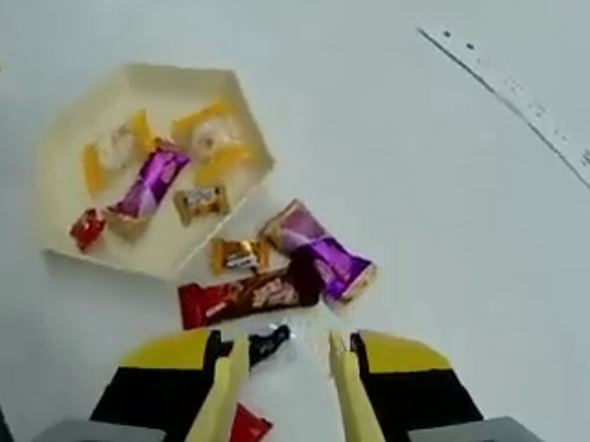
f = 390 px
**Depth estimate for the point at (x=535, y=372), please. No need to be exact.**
Somewhere near 25 centimeters.

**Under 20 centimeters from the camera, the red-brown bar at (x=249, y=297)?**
no

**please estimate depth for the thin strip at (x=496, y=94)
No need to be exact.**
Maybe 38 centimeters.

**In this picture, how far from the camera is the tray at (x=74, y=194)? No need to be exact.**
30 centimeters.

